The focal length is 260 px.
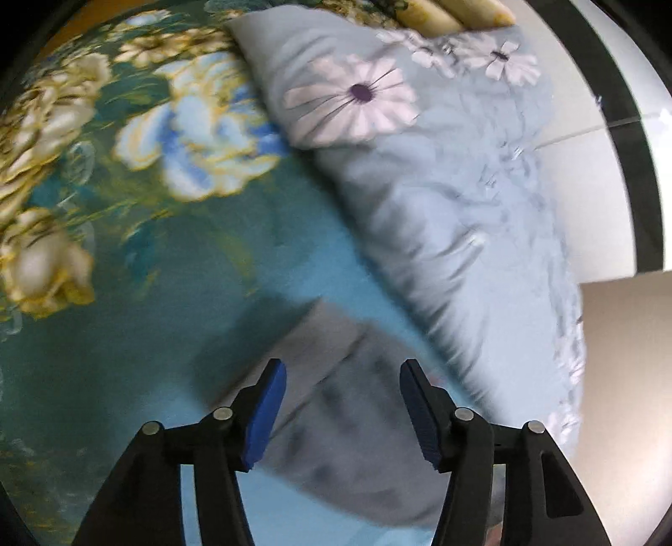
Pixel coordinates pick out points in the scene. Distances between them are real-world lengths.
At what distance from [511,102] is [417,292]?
1.557ft

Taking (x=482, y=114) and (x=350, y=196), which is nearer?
(x=350, y=196)

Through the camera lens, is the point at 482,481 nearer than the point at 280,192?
Yes

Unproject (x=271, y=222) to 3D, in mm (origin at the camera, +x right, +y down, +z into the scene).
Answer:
(-61, -63, 218)

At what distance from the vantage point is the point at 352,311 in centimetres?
25.1

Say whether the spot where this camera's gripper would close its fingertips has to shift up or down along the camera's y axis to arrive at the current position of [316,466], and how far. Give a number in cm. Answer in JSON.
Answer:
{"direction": "down", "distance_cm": 12.1}

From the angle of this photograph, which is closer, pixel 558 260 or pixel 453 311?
pixel 453 311

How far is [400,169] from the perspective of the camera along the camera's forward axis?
213 millimetres

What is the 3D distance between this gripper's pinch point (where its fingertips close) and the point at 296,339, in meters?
0.09

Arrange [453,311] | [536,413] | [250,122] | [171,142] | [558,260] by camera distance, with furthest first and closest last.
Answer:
[558,260] → [536,413] → [453,311] → [250,122] → [171,142]

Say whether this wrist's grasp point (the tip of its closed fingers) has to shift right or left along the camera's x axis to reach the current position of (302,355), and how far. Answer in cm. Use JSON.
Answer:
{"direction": "left", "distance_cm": 3.1}

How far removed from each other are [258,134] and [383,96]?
0.445 feet

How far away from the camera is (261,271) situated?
0.686 ft

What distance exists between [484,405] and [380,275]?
0.28m

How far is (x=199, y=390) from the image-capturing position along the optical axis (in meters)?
0.17

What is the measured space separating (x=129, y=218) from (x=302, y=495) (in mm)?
284

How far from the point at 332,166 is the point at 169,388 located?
23.6 centimetres

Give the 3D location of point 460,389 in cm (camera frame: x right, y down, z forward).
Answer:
(17.5, 14.0, 32.8)

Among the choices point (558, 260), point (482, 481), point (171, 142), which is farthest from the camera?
point (558, 260)

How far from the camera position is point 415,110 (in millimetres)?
231

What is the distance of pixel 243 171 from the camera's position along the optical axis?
0.680 ft

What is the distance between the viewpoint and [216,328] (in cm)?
18.4

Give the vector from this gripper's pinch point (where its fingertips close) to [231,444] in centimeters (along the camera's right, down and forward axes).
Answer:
(-3.3, 1.1, -6.7)

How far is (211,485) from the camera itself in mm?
44

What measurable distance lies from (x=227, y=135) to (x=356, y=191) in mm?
140

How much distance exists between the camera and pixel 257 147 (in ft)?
0.71

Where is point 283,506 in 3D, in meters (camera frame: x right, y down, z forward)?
(-0.052, 0.196, 0.174)
